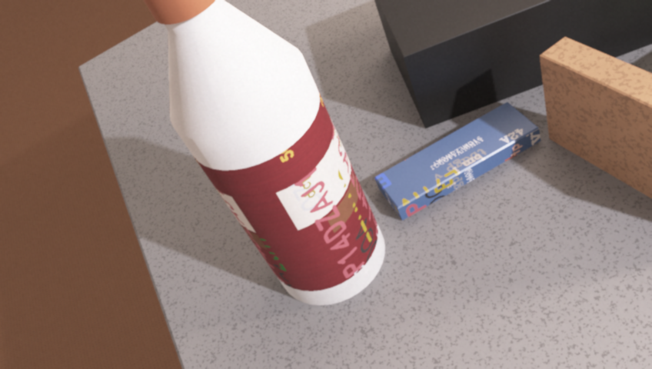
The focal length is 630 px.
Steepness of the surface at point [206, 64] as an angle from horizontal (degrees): 62°
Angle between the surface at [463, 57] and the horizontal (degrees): 90°
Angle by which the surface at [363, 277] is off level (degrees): 90°
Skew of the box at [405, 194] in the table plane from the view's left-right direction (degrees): 23°
